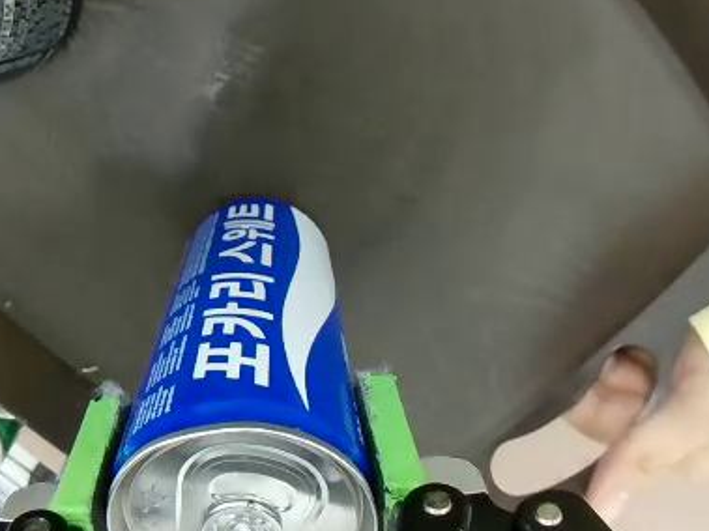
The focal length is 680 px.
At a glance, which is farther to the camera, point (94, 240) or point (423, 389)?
point (423, 389)

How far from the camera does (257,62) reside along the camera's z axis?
215 mm

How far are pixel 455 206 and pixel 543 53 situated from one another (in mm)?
63

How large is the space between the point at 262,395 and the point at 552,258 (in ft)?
0.556

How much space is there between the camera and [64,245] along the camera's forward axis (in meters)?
0.239

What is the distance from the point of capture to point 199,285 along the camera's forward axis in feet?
0.506

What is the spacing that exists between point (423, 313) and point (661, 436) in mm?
105

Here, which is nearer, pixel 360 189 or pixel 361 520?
pixel 361 520

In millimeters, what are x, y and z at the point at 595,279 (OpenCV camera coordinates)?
(96, 6, 260)

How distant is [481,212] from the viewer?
0.800ft

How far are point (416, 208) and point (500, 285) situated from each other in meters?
0.047

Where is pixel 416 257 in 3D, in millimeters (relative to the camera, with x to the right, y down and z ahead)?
(23, -3, 250)

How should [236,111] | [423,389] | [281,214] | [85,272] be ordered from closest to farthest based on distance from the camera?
[281,214] < [236,111] < [85,272] < [423,389]

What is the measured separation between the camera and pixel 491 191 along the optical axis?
0.788 feet

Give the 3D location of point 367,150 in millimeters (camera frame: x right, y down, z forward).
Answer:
(5, -39, 231)

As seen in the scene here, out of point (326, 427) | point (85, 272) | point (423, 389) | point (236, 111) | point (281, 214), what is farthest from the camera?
point (423, 389)

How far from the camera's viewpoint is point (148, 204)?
0.234 meters

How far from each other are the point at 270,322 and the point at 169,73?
0.117 metres

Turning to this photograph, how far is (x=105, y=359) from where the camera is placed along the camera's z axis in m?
0.265

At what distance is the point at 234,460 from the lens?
0.355ft

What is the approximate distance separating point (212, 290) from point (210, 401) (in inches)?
1.69

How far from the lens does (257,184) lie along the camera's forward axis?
0.766ft
